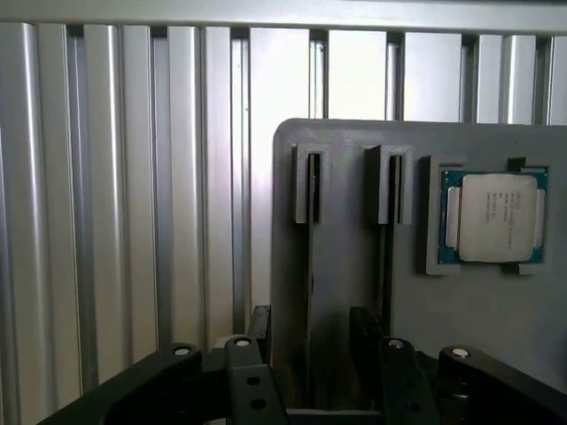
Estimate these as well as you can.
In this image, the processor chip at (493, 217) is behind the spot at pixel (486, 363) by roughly 0.07 metres.
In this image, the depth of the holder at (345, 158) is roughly 0.17 metres.
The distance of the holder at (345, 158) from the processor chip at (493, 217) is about 0.07 metres.
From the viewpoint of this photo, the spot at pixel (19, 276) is 0.18 metres away.
